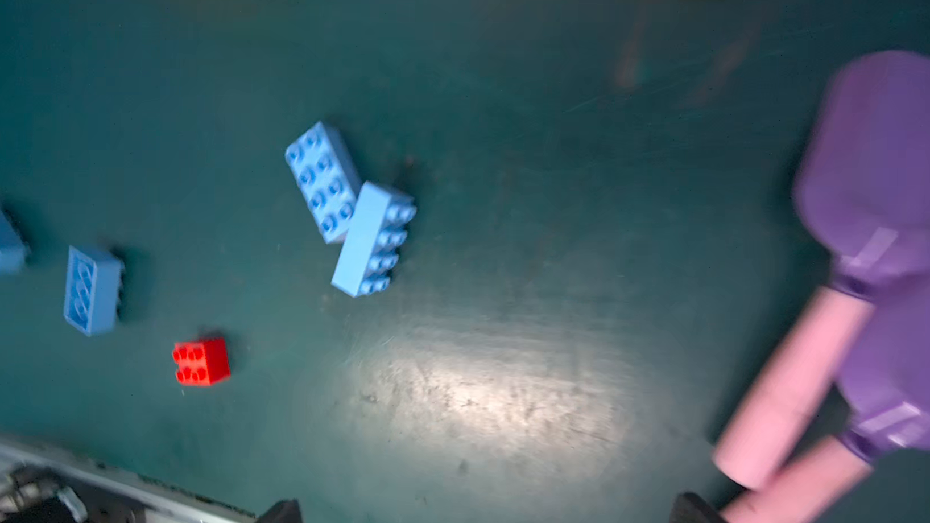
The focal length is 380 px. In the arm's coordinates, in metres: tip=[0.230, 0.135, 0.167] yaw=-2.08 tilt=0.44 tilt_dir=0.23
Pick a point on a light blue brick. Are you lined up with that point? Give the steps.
Light blue brick: at (384, 207)
Going straight down, the gripper lands at: (542, 352)
Offset right in the image ≈ -0.090 m
Offset up in the image ≈ 0.083 m
Image right, in the arm's axes = (cos(yaw), sin(yaw)) = (cos(-2.08), sin(-2.08)) = (-0.487, -0.873)
Image up, in the arm's axes = (-sin(yaw), cos(yaw)) = (0.873, -0.487)
Move = offset right × image right + offset up × image up = -0.090 × (-0.487, -0.873) + 0.083 × (0.873, -0.487) = (0.116, 0.038) m
Goal = tip + move = (0.230, 0.135) + (0.116, 0.038) = (0.346, 0.173) m
Length of the move = √(0.116² + 0.038²) = 0.122 m
Lined up (within 0.02 m)? 0.122 ≥ 0.02, so no
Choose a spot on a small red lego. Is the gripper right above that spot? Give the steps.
Small red lego: at (198, 357)
Going straight down, the gripper lands at: (542, 352)
Offset right in the image ≈ -0.268 m
Offset up in the image ≈ -0.020 m
Image right, in the arm's axes = (cos(yaw), sin(yaw)) = (cos(-2.08), sin(-2.08)) = (-0.487, -0.873)
Image up, in the arm's axes = (-sin(yaw), cos(yaw)) = (0.873, -0.487)
Move = offset right × image right + offset up × image up = -0.268 × (-0.487, -0.873) + (-0.020) × (0.873, -0.487) = (0.113, 0.244) m
Goal = tip + move = (0.230, 0.135) + (0.113, 0.244) = (0.343, 0.379) m
Length of the move = √(0.113² + 0.244²) = 0.269 m
Lined up (within 0.02 m)? 0.269 ≥ 0.02, so no
